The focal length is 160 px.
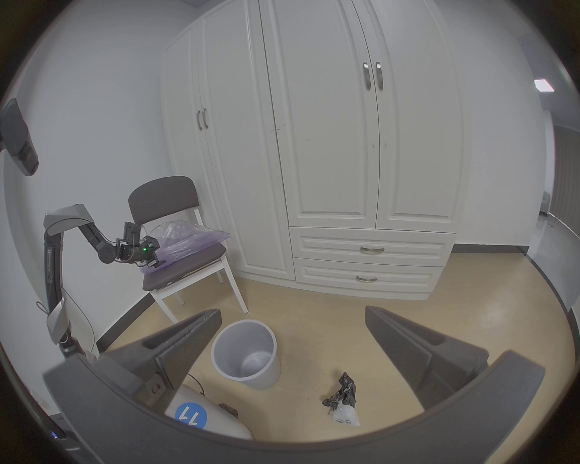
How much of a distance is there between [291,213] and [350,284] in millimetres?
504

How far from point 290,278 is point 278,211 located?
42.2 centimetres

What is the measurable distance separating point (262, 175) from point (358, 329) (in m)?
0.872

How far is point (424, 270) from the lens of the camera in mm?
613

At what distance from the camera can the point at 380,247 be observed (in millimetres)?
651

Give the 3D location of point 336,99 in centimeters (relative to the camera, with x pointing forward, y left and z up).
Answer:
(45.0, -17.0, 48.4)

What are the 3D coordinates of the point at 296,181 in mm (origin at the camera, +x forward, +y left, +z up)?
(651, -31, 218)

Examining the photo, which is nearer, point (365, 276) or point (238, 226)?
point (365, 276)

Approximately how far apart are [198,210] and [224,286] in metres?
0.571

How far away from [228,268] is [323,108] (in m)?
0.786

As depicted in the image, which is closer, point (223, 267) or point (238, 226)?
point (223, 267)

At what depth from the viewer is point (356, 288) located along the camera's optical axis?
2.634 ft

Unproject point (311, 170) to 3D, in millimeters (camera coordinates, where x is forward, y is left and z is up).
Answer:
(608, -91, 253)

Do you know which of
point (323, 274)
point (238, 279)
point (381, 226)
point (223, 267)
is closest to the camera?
point (381, 226)

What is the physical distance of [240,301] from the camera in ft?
2.606

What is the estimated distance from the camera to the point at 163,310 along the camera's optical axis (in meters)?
0.503

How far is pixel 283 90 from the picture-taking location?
0.485 metres

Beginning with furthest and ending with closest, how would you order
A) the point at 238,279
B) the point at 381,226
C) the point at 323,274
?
the point at 238,279, the point at 323,274, the point at 381,226

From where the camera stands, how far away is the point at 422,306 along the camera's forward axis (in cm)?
66.9

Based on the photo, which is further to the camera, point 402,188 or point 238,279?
point 238,279

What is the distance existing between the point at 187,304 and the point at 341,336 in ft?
3.279

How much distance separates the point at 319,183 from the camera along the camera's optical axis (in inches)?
24.51

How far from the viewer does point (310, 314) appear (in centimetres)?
79.4
